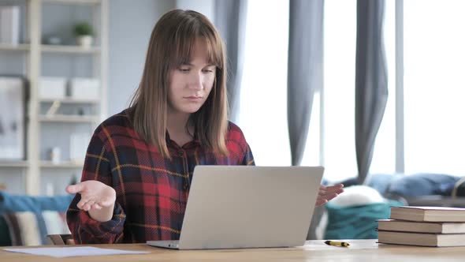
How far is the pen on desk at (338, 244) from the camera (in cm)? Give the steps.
Edge pixels: (324, 242), (349, 244)
Physical span ≈ 6.7 cm
Span in pixels = sqrt((349 - 324)^2 + (244 - 242)^2) = 25 px
Focal length ≈ 820 px
Distance from the camera = focal length * physical span / span in pixels = 820 * 6.7 / 25 = 219.8 cm
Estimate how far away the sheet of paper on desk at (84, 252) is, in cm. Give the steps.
Edge pixels: (3, 249), (148, 252)
Physical span ≈ 32.2 cm
Span in pixels = sqrt((148 - 3)^2 + (252 - 249)^2) = 145 px
Distance from the camera = focal length * physical span / span in pixels = 820 * 32.2 / 145 = 182.1 cm
